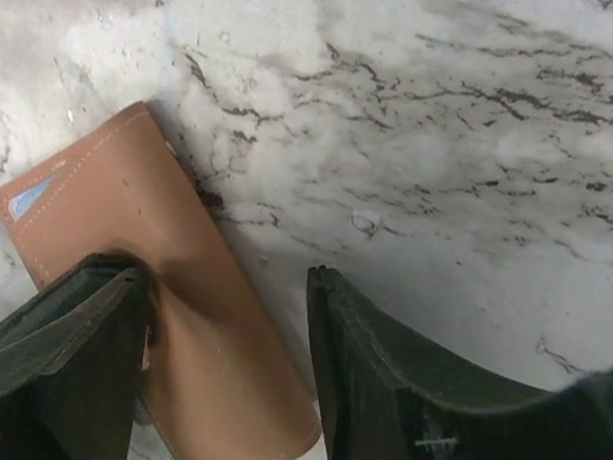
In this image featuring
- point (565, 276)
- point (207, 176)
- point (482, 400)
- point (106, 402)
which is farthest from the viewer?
point (207, 176)

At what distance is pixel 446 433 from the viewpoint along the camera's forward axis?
0.05 metres

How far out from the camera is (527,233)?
0.13 meters

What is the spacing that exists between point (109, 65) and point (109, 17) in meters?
0.01

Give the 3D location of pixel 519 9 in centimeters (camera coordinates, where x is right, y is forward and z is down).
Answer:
(4.0, 10.9, -4.2)

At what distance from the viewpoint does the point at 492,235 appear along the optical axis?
129 millimetres

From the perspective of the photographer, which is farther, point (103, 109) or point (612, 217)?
point (103, 109)

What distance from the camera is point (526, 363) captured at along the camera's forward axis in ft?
0.45

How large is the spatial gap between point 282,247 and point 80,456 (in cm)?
7.8

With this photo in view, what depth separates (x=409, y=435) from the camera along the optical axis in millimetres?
63

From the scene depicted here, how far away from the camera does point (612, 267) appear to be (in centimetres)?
12.2

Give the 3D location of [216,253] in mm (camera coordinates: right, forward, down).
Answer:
(-25, 152, 6)

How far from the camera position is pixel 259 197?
0.497ft

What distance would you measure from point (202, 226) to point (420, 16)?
0.249ft

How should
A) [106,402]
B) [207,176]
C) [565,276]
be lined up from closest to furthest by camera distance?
1. [106,402]
2. [565,276]
3. [207,176]

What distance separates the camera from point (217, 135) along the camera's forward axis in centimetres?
14.9

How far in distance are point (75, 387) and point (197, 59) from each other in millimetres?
89

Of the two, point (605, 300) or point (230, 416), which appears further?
point (230, 416)

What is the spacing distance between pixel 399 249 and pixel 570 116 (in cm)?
4.8

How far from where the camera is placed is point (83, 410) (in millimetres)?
92

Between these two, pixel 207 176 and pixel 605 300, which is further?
pixel 207 176

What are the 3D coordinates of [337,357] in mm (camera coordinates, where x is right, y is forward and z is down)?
(6, 116, 26)
